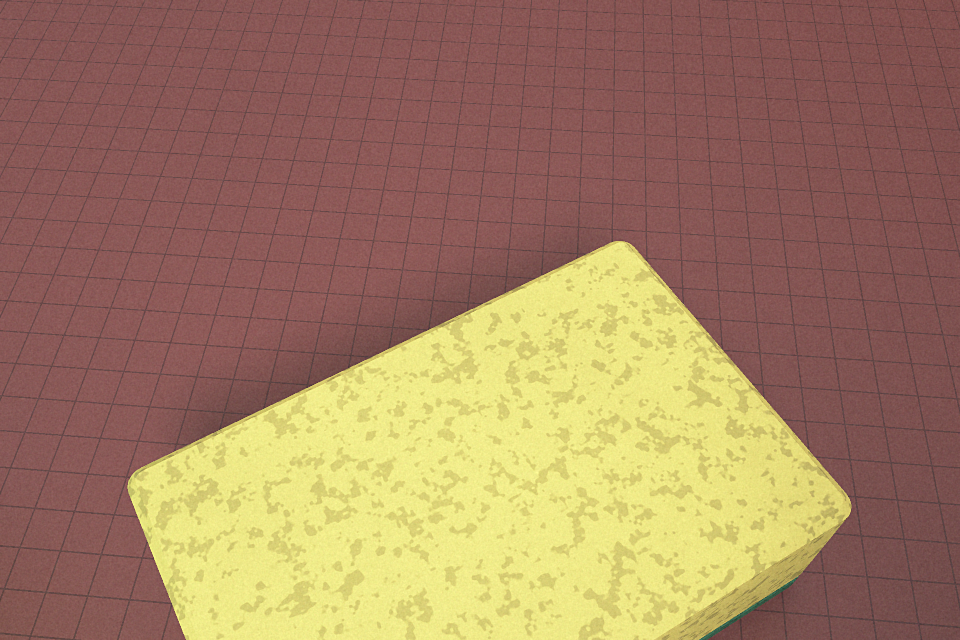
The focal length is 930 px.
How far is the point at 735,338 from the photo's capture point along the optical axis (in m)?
0.231

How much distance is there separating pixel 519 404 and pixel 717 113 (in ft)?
0.461

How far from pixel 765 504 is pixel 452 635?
5.9 centimetres

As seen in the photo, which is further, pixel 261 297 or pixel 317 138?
pixel 317 138

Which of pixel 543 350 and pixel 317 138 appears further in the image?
pixel 317 138

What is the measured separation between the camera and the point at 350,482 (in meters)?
0.167

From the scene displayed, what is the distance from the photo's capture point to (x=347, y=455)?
17.0 centimetres

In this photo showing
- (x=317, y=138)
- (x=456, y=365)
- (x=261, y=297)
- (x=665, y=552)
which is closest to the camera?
(x=665, y=552)

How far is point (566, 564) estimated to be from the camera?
0.519 ft

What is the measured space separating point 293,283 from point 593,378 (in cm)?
9.6

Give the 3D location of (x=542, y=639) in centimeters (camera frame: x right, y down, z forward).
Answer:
(1.0, 5.2, 15.1)

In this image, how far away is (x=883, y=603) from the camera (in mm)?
194

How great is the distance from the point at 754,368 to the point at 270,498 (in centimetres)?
12.2

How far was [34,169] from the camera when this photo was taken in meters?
0.265

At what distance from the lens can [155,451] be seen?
0.705ft

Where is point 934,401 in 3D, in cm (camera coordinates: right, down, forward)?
(10.7, 1.9, 22.0)

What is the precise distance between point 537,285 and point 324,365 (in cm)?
6.4

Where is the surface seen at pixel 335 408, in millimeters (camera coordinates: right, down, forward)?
(-27, 17, 175)

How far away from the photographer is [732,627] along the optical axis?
19.1 centimetres

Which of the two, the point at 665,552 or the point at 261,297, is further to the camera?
the point at 261,297

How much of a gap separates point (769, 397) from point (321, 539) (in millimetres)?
115

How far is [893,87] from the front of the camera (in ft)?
0.920

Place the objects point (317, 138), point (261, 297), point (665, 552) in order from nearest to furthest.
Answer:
point (665, 552), point (261, 297), point (317, 138)
